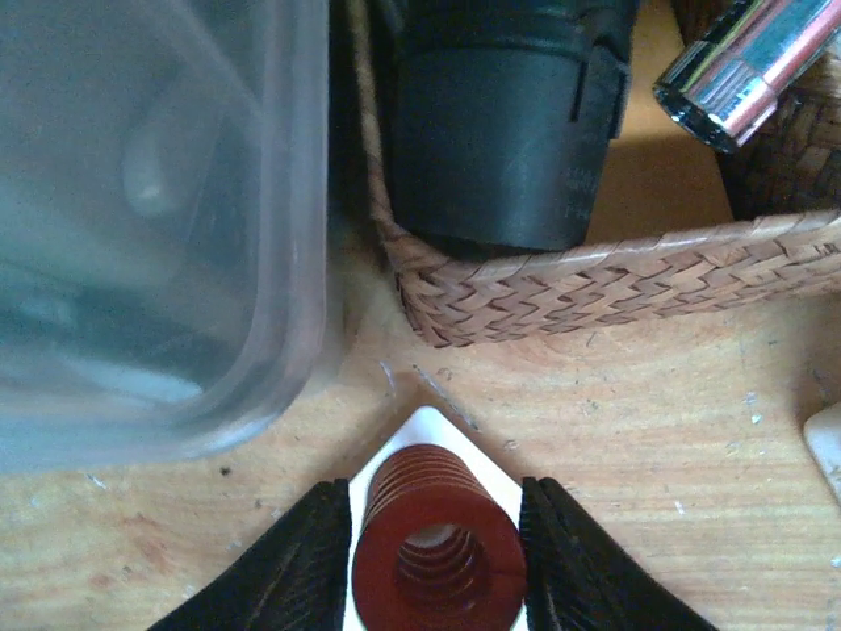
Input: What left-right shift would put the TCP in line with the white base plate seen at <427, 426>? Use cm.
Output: 0.2 cm left
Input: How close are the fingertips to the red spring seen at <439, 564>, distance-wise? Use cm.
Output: 1.2 cm
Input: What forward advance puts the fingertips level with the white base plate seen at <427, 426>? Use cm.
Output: 6.9 cm
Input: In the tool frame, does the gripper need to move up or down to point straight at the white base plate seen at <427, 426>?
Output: down
